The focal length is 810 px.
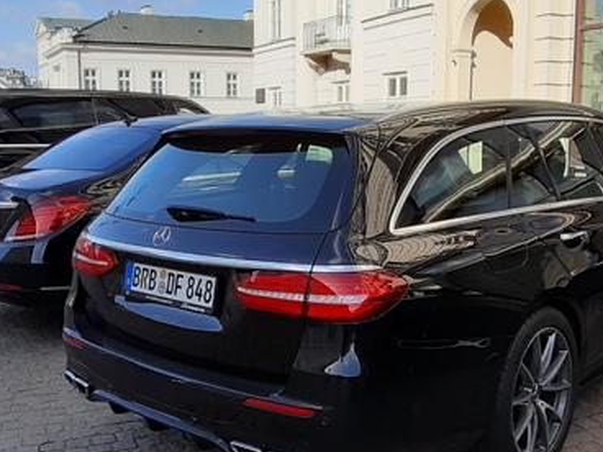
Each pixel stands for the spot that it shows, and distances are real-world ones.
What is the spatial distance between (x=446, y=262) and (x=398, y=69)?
21.5 metres

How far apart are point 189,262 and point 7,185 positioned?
3225 mm

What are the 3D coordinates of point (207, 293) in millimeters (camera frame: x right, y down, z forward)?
(-368, 266, 3150)

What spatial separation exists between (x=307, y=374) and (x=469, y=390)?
29.0 inches

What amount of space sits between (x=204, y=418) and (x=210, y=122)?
1.52 metres

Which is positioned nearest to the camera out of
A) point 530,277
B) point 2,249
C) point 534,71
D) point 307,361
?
point 307,361

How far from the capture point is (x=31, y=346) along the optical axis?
592cm

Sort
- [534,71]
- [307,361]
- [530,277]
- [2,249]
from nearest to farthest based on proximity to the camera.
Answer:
1. [307,361]
2. [530,277]
3. [2,249]
4. [534,71]

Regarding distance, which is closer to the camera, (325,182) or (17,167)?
(325,182)

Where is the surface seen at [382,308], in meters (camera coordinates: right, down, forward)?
(0.29, 0.30, 2.88)

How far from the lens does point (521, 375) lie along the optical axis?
3514 mm

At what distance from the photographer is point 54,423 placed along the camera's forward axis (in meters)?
4.35

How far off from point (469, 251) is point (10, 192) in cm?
378

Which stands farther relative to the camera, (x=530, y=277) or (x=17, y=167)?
(x=17, y=167)

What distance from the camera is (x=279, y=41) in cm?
3229

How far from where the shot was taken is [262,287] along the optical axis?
9.76 feet

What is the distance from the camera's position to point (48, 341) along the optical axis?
6.04 meters

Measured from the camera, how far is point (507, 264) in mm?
3396

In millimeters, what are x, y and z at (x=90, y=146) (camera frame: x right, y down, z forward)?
(-1721, -648, 6630)

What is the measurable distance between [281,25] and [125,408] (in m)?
30.3

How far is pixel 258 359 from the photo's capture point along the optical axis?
301 centimetres

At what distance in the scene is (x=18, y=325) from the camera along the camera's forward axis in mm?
6552
